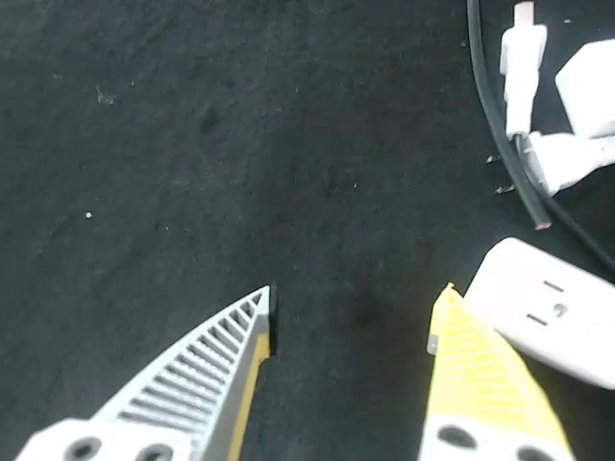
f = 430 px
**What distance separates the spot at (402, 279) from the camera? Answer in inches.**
About 6.1 inches.

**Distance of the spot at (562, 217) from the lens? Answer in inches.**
About 5.7 inches.

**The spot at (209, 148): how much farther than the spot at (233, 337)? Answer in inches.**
About 2.9 inches.

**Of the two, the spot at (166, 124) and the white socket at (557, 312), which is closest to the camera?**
The white socket at (557, 312).

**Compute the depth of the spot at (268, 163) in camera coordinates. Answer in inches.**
About 6.7 inches.

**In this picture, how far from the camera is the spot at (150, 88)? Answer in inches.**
About 7.3 inches.

